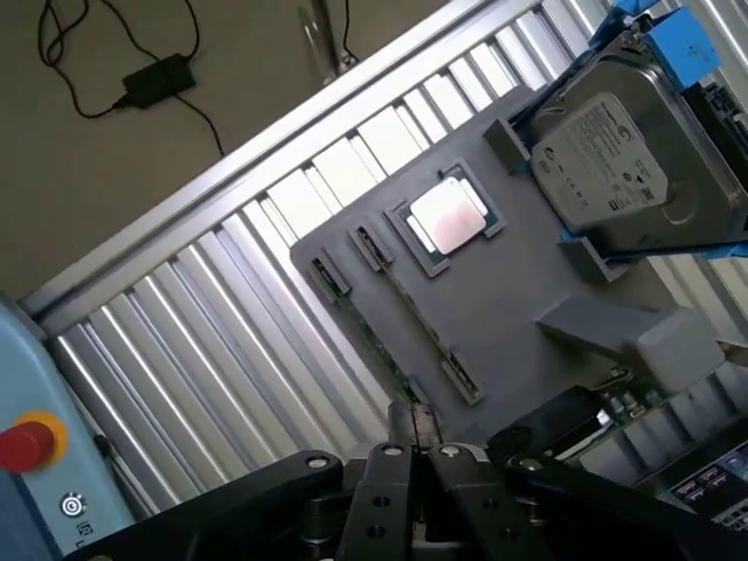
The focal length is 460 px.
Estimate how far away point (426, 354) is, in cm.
32.8
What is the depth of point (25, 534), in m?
0.302
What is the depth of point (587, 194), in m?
0.268
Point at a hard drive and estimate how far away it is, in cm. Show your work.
Pixel: (637, 163)
Edge pixels: (580, 61), (707, 244)
Apparent size = √((707 − 580)² + (244 − 61)²) = 223 px
Physical size ≈ 10.2 cm
Distance = focal length × physical size ÷ apparent size = 460 × 10.2 ÷ 223 = 21.0 cm
